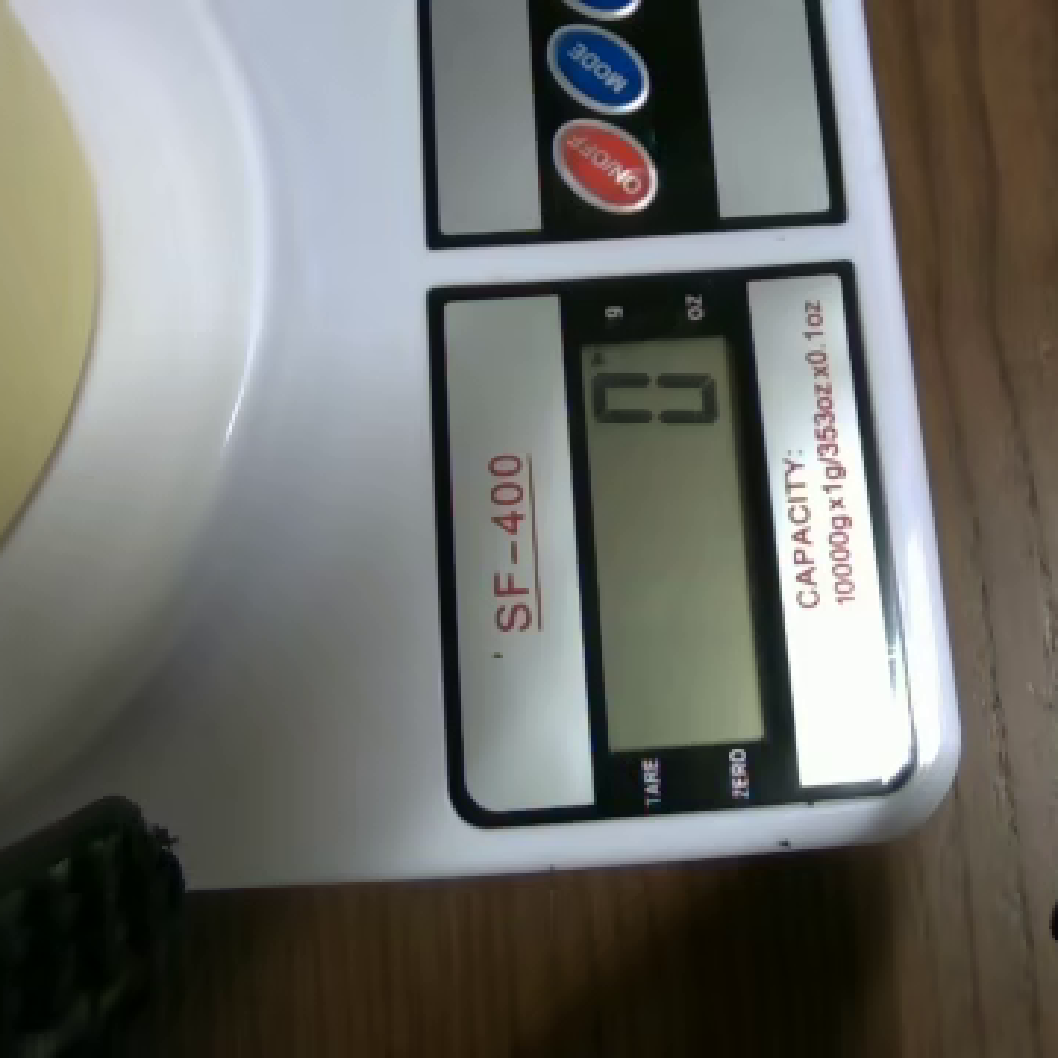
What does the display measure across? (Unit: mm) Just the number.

19

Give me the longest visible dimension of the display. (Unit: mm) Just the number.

51

